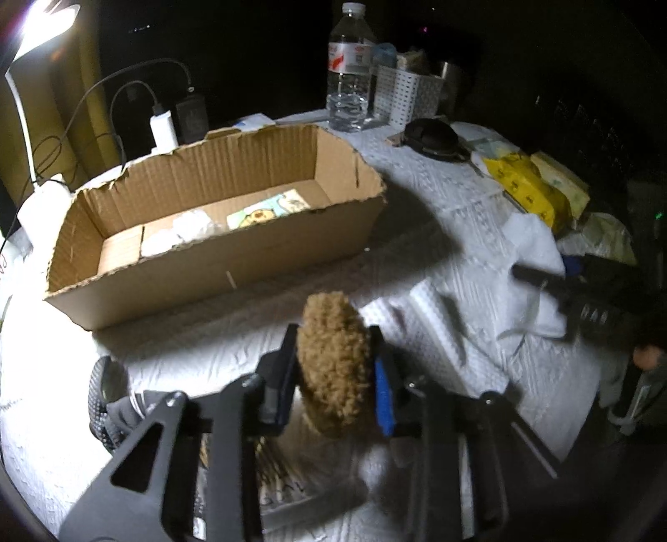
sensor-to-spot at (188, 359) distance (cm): 15
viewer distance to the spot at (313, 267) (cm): 20
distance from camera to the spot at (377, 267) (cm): 21
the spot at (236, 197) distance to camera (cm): 25
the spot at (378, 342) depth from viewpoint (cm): 11
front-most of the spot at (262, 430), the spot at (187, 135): spot at (262, 430)
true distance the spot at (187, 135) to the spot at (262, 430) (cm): 36
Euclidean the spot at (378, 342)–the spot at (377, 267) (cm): 11
